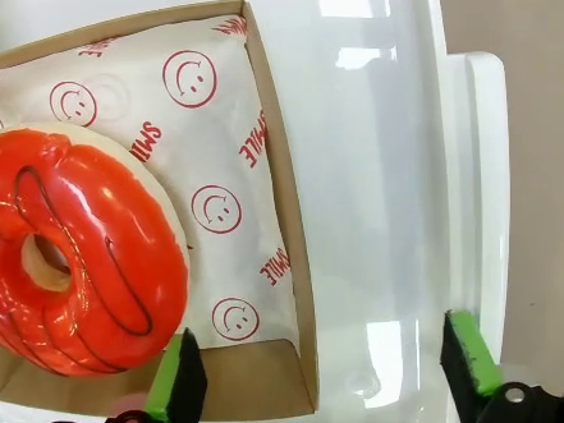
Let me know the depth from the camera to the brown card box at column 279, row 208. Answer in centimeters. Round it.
approx. 15 cm
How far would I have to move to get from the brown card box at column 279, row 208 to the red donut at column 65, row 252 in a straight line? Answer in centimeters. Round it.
approx. 7 cm
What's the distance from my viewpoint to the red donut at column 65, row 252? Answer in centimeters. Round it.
approx. 13 cm
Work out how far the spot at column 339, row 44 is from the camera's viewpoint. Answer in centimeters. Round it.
approx. 13 cm
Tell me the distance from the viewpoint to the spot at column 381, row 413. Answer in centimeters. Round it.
approx. 18 cm
